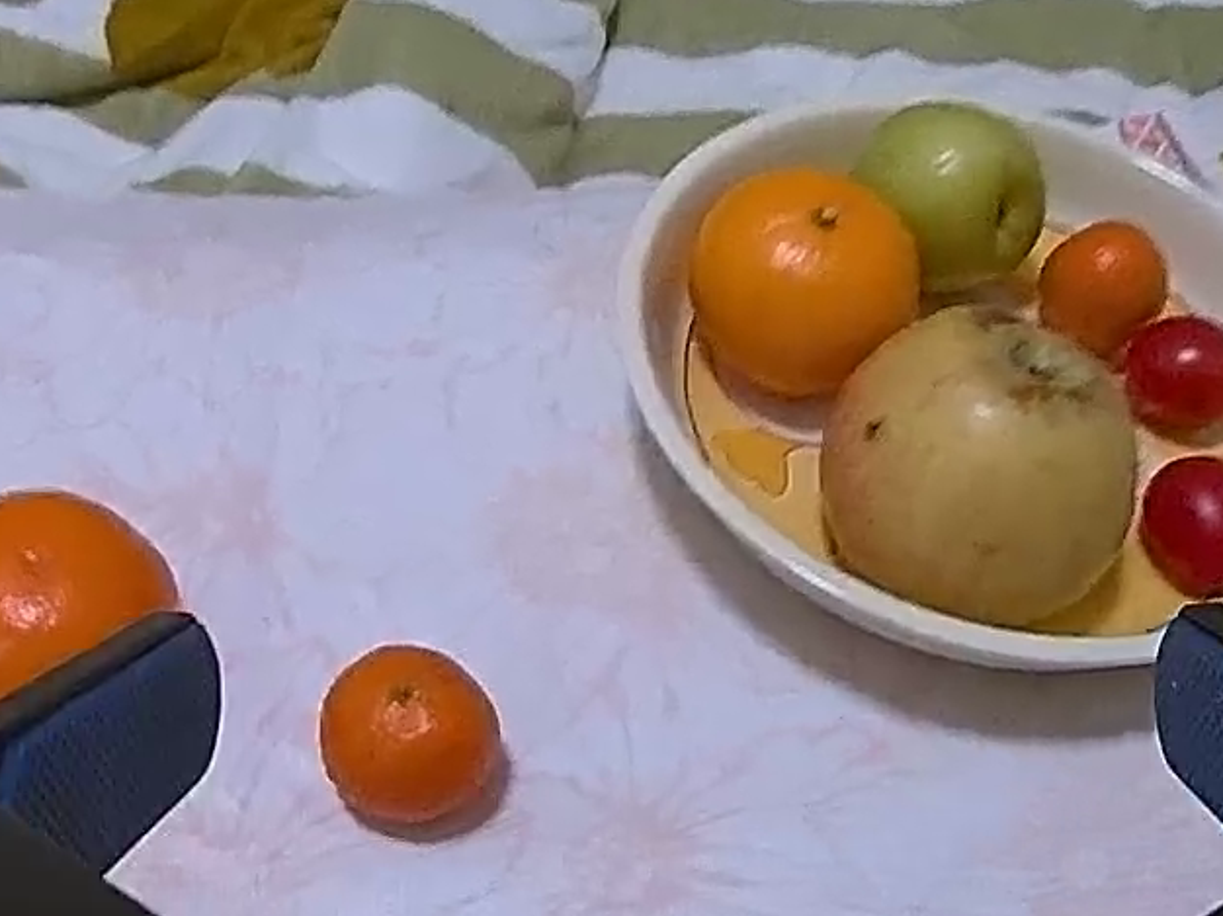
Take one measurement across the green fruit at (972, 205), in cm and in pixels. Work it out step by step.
True size ~ 5.2 cm
Opposite edges: (907, 107), (1013, 266)
Size in the image = sqrt((1013 - 907)**2 + (266 - 107)**2) = 191 px
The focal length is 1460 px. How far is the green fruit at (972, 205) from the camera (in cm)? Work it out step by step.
Depth = focal length * true size / size in the image = 1460 * 5.2 / 191 = 39.7 cm
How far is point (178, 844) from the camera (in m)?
0.274
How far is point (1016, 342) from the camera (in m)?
0.322
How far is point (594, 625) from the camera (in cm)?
32.8
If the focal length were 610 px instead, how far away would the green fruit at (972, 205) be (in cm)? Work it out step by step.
Depth = focal length * true size / size in the image = 610 * 5.2 / 191 = 16.6 cm
